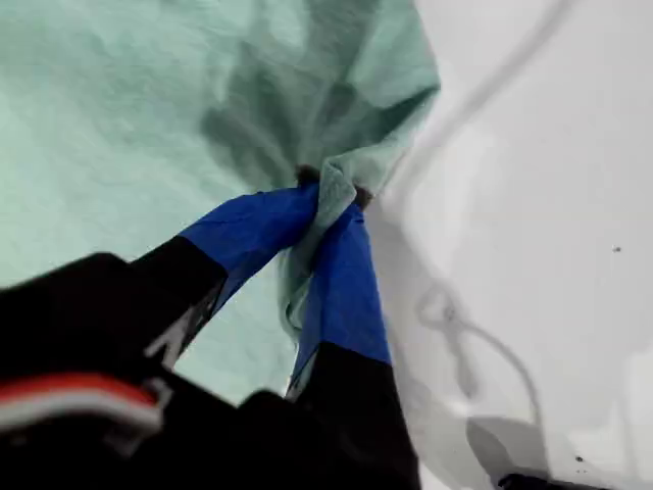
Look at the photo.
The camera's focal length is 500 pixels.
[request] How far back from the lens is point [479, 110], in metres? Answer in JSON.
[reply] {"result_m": 0.224}
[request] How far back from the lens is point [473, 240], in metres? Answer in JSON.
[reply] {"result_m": 0.251}
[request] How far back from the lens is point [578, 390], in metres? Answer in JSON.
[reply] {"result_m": 0.260}
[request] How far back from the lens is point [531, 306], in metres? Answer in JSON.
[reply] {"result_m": 0.253}
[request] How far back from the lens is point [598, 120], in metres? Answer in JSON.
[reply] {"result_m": 0.209}
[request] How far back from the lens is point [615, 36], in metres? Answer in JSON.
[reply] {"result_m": 0.198}
